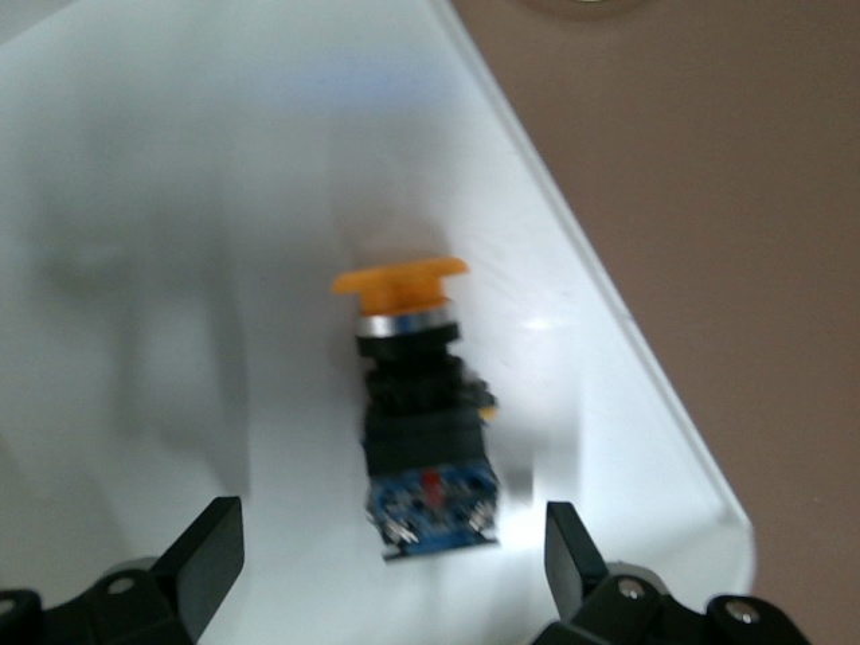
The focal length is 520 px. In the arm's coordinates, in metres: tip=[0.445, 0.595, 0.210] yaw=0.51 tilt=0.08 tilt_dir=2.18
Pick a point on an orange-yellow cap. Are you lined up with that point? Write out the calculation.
Orange-yellow cap: pixel (407, 288)
Spot straight below the gripper: (399, 513)
Gap right in the image ≈ 0.005 m
Gap up in the image ≈ 0.071 m
Image right, in the arm's axes = (cos(yaw), sin(yaw)) = (cos(0.51), sin(0.51)) = (0.873, 0.488)
Image up, in the arm's axes = (-sin(yaw), cos(yaw)) = (-0.488, 0.873)
Move = gap right · image right + gap up · image up = 0.005 · (0.873, 0.488) + 0.071 · (-0.488, 0.873) = (-0.030, 0.064) m
Goal = tip + move = (0.445, 0.595) + (-0.030, 0.064) = (0.415, 0.659) m
Length of the move = √((-0.030)² + 0.064²) = 0.071 m
Lined up (within 0.02 m)? 0.071 ≥ 0.02, so no
